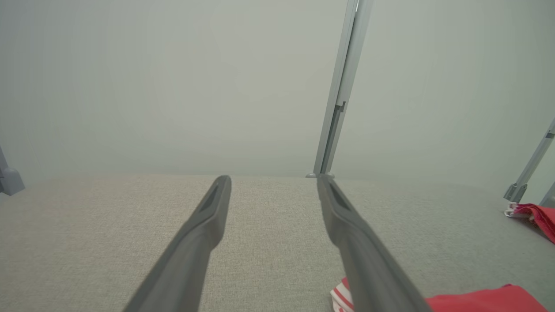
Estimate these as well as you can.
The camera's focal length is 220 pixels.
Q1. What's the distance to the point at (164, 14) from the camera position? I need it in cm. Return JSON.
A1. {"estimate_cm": 54.9}

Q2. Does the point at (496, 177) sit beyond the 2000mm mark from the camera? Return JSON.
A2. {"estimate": false}

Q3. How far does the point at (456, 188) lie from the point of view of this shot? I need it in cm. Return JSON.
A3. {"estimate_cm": 51.6}

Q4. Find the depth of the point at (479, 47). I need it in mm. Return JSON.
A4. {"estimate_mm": 688}

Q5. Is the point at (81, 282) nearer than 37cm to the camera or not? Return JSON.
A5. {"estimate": true}

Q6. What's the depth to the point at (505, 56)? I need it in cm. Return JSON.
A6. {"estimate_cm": 70.8}

